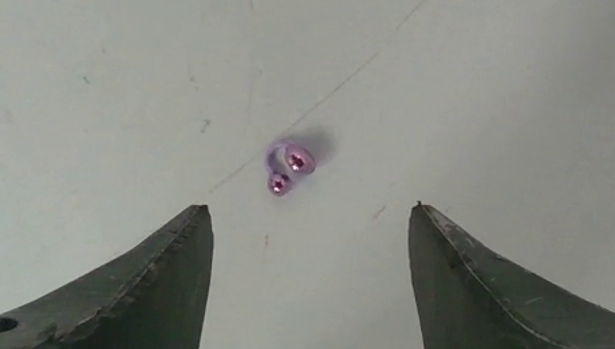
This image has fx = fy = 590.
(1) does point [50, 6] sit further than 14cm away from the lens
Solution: yes
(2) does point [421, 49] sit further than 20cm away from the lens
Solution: yes
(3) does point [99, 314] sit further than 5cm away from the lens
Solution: yes
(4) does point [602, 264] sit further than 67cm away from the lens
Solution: no
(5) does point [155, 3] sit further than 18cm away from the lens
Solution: yes
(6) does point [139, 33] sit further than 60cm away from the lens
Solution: no
